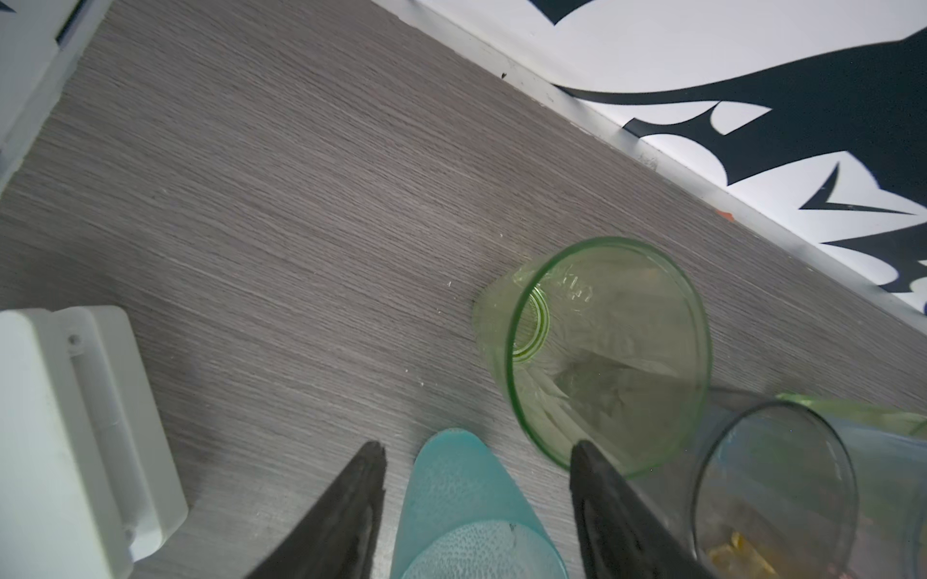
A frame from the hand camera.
In the wrist camera image, does the gripper need to move up or down to point straight at the tall frosted teal tumbler at (461, 502)? Reply in plain English.

In the wrist camera frame, the gripper points at the tall frosted teal tumbler at (461, 502) by going down.

The gripper needs to line up with the tall frosted teal tumbler at (461, 502); what side-to-side move does that take (centimeters)? Reply in plain English.

The lateral move that lines the hand up with the tall frosted teal tumbler at (461, 502) is 0.5 cm left.

If we only count the gripper's forward direction, how far is the tall frosted teal tumbler at (461, 502) from the fingertips (centimeters)? Reply in plain English.

Measured along the approach axis, the fingertips are short of the tall frosted teal tumbler at (461, 502) by 2.8 cm.

